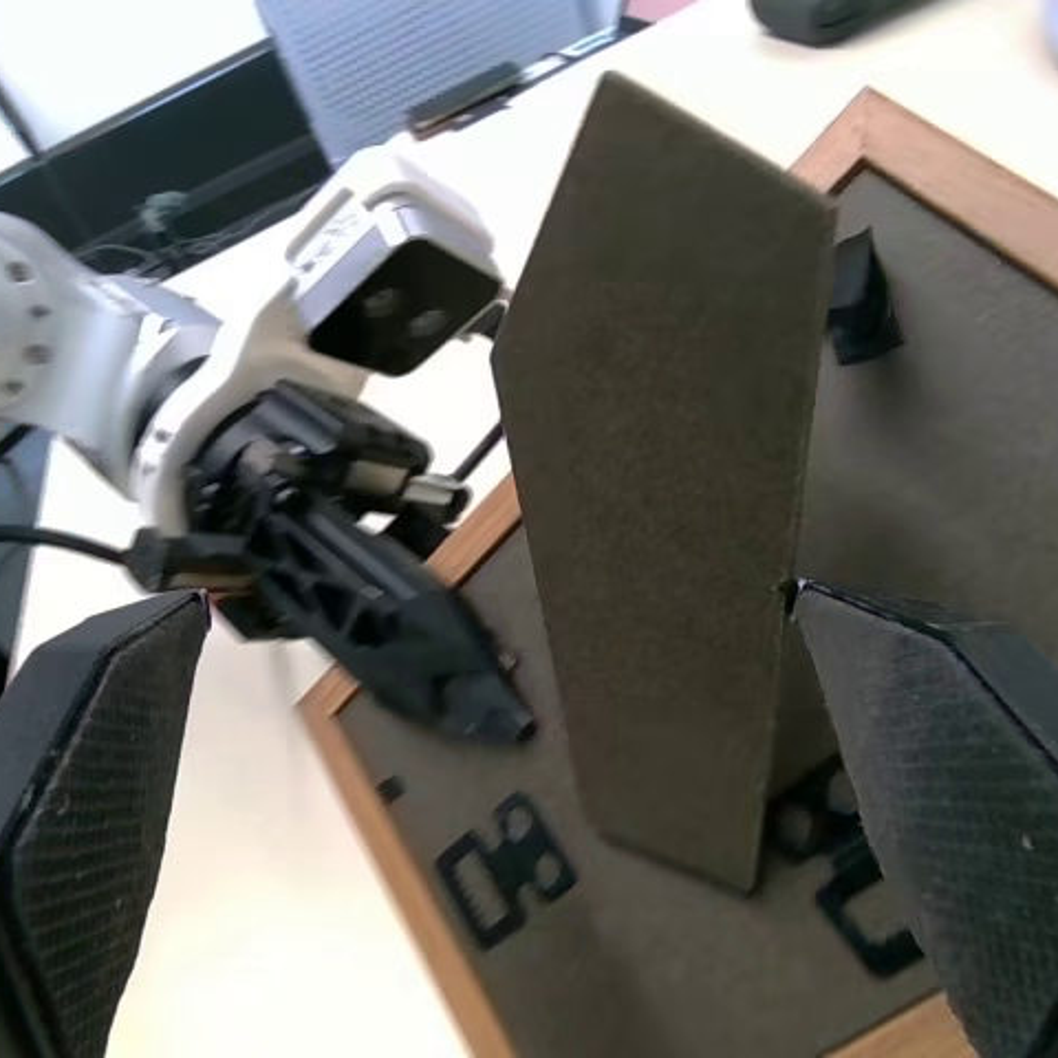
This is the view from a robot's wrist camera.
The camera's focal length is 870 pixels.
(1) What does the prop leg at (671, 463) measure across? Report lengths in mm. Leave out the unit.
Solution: 37
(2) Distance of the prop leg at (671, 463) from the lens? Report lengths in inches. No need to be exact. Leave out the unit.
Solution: 4
